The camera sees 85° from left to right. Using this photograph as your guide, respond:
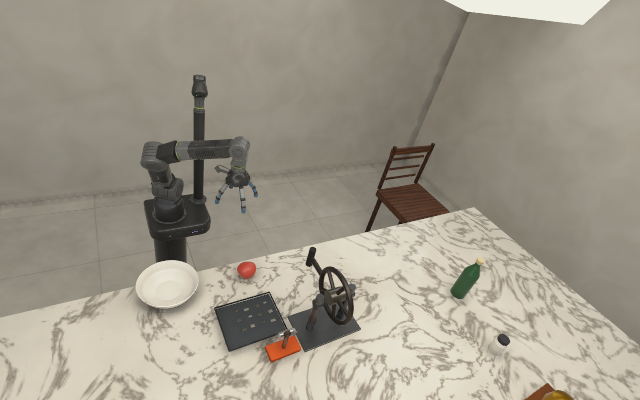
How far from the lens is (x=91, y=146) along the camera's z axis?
2.74m

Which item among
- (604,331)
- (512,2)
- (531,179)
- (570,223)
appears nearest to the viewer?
(512,2)

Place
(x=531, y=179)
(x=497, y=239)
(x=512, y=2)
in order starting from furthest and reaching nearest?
(x=531, y=179) > (x=497, y=239) > (x=512, y=2)

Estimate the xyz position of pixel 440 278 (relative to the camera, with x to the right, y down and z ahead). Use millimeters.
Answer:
(601, 391, 1744)

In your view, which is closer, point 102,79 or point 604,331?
point 604,331

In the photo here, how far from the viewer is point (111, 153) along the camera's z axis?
112.17 inches

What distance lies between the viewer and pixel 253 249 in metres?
2.90

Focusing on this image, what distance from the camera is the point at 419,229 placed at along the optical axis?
202.6 cm

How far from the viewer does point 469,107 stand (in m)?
3.75

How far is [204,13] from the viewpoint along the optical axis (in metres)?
2.54

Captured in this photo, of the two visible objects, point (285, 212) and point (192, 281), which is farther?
point (285, 212)

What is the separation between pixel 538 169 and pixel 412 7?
6.324ft

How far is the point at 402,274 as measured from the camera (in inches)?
67.28

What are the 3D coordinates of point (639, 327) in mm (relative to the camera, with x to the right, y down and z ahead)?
(2507, 1000, 2745)

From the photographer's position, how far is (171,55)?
2610 millimetres

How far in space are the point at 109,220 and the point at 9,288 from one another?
770mm

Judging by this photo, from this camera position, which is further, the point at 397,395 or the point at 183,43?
the point at 183,43

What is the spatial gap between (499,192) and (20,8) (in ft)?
13.33

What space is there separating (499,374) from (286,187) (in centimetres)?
265.8

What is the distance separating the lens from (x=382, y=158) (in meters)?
4.53

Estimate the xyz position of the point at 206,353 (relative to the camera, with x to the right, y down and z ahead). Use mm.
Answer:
(-391, 529, 1206)

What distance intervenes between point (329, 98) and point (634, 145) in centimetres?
251.4

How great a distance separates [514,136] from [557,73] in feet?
2.06
